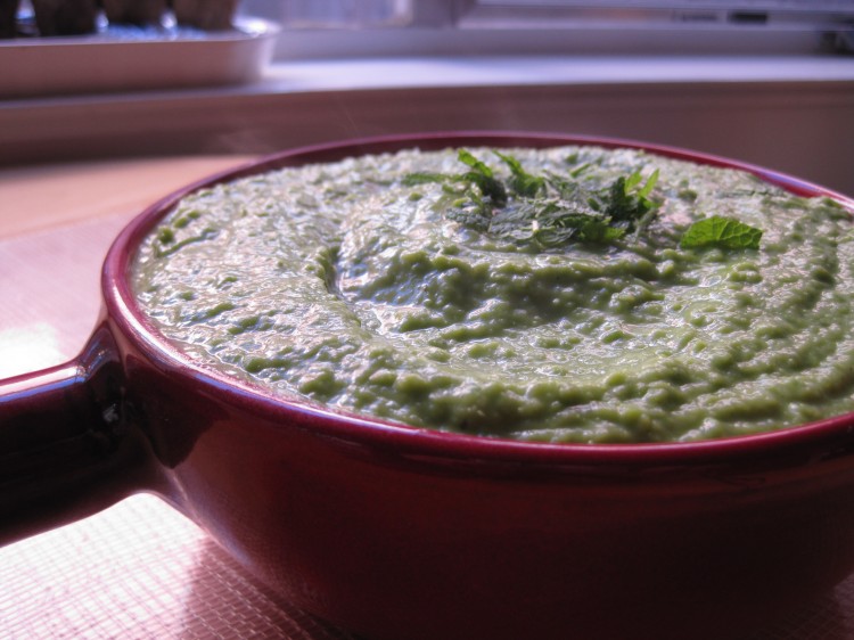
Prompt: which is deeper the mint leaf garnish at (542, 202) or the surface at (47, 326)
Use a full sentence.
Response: Given the mint leaf garnish at (542, 202) and the surface at (47, 326), the farther one from the lens is the surface at (47, 326).

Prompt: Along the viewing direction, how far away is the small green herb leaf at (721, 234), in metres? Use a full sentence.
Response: The small green herb leaf at (721, 234) is at a depth of 0.214 metres.

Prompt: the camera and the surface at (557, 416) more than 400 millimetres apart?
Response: No

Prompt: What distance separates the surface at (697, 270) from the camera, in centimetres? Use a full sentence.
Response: The surface at (697, 270) appears at a camera distance of 21.0 centimetres.

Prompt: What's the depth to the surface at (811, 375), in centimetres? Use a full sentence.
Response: Relative to the camera, the surface at (811, 375) sits at a depth of 18.1 centimetres.

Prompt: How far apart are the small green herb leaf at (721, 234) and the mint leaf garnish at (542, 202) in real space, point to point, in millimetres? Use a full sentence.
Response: distance from the small green herb leaf at (721, 234) to the mint leaf garnish at (542, 202) is roughly 31 millimetres

